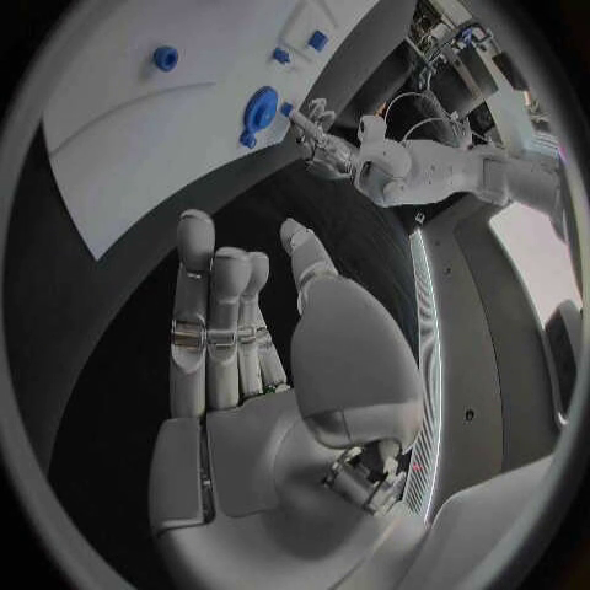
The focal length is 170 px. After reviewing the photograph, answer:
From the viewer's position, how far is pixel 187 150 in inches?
5.16

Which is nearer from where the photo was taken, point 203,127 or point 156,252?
point 203,127

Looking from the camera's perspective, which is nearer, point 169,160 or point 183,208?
point 169,160

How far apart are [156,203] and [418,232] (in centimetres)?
329.9

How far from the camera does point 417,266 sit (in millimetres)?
1901

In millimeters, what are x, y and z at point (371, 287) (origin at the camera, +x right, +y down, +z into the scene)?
(612, -46, 1146)

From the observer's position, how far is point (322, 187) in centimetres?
121.3

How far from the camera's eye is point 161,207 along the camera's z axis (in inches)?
6.35

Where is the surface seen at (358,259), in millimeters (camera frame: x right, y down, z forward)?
(508, -206, 1156)

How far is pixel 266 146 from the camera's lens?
274 millimetres

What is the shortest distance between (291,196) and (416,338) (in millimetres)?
1592

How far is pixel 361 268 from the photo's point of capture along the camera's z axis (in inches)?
45.30

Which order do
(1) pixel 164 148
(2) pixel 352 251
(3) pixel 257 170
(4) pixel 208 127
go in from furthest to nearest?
(2) pixel 352 251 → (3) pixel 257 170 → (4) pixel 208 127 → (1) pixel 164 148

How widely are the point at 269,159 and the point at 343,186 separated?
1356 millimetres

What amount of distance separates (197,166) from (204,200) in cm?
9.0

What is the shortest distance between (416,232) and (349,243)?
2192mm

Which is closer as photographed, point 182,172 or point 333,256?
point 182,172

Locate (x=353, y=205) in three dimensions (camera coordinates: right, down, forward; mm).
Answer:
(600, -668, 1409)

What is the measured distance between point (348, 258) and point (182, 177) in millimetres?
1083

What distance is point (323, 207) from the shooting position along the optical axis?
1132 mm

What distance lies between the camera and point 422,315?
1.475 metres

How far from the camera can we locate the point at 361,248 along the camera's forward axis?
1236 millimetres

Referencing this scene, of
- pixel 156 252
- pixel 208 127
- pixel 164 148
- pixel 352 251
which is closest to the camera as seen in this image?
pixel 164 148
